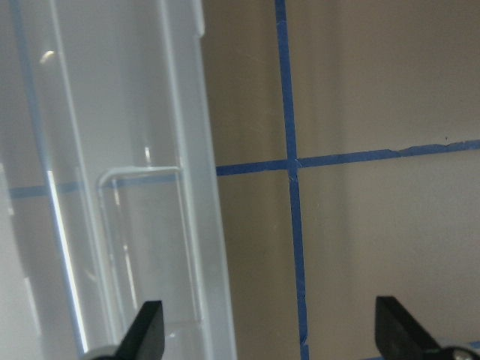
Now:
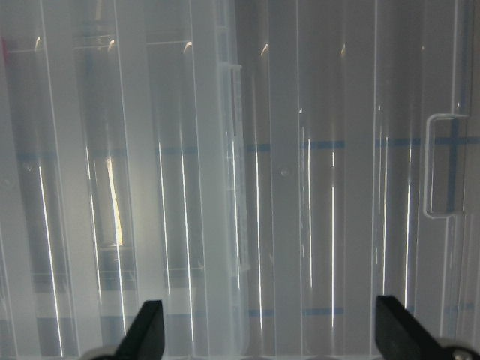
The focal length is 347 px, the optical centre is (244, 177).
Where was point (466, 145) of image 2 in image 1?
[307, 168]
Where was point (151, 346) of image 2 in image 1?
on the gripper
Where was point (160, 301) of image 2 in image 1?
on the gripper
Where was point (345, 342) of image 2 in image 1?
out of view
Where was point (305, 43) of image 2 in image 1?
[70, 42]
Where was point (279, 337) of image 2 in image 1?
out of view
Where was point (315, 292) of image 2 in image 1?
out of view
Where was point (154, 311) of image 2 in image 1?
on the gripper
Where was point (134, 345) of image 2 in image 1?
on the gripper
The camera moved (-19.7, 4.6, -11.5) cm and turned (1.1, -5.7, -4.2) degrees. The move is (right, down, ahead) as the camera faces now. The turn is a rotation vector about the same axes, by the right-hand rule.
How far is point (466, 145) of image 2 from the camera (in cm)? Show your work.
Match in image 1: (307, 168)
Lens distortion: small
Without the rotation = (307, 168) rotated by (-1.1, 5.7, 4.2) degrees = (344, 181)
Parallax in x = 344 - 466 = -122 px
Pixels from centre = 344 - 244 = 100 px
Depth = (focal length * move right - pixels from centre * move ahead) / parallax = (347 * (-19.7) - 100 * (-11.5)) / (-122) = (-6835.9 - (-1150)) / (-122) = -5685.9 / (-122) = 46.6 cm
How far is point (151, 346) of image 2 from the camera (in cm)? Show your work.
Match in image 1: it moves with the camera, so can't triangulate
Depth by eye: about 12.6 cm
